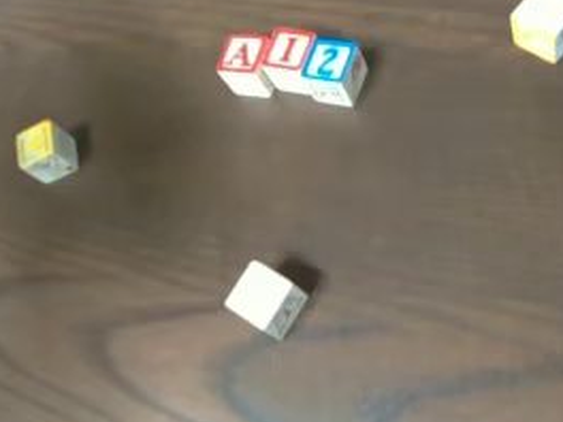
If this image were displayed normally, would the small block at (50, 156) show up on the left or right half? Left
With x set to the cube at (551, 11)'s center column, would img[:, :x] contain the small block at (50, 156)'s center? Yes
